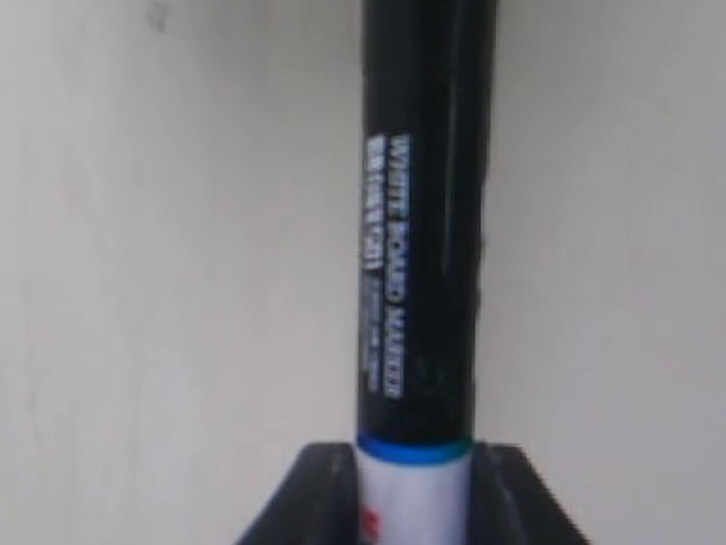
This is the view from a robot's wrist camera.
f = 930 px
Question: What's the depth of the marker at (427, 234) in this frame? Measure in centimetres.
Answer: 9.8 centimeters.

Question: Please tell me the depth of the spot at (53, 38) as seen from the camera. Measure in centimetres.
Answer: 14.2 centimeters.

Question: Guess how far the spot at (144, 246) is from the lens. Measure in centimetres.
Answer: 15.0 centimeters.

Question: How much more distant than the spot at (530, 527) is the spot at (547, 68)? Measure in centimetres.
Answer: 3.7 centimeters.

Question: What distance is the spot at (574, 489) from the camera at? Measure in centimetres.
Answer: 15.0 centimeters.

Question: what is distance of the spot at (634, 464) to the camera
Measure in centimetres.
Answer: 14.6 centimeters.

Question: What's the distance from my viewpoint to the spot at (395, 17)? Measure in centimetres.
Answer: 9.5 centimeters.

